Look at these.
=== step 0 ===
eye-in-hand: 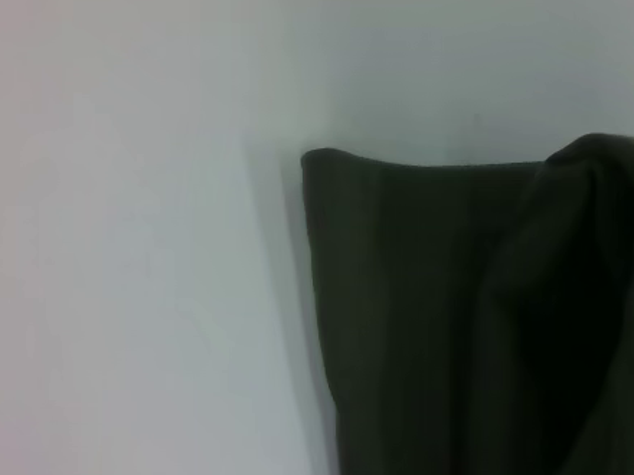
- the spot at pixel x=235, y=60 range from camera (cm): 23.1
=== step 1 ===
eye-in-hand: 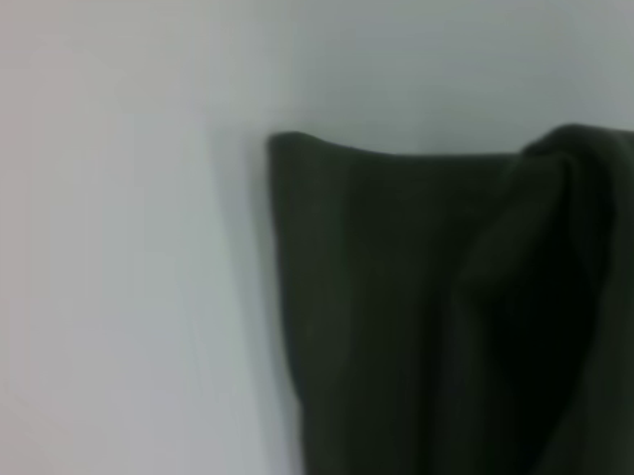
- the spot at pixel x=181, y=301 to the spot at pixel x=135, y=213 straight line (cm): 2.3
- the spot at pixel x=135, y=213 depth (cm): 20.0
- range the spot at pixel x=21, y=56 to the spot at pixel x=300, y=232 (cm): 7.3
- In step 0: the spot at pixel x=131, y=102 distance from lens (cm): 21.6
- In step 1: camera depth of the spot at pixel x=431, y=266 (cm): 21.6
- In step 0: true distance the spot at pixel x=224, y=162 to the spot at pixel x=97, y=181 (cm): 3.1
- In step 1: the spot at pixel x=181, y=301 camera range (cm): 19.8
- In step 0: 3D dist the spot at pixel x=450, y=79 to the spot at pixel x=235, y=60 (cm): 6.4
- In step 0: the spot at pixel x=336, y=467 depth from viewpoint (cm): 20.5
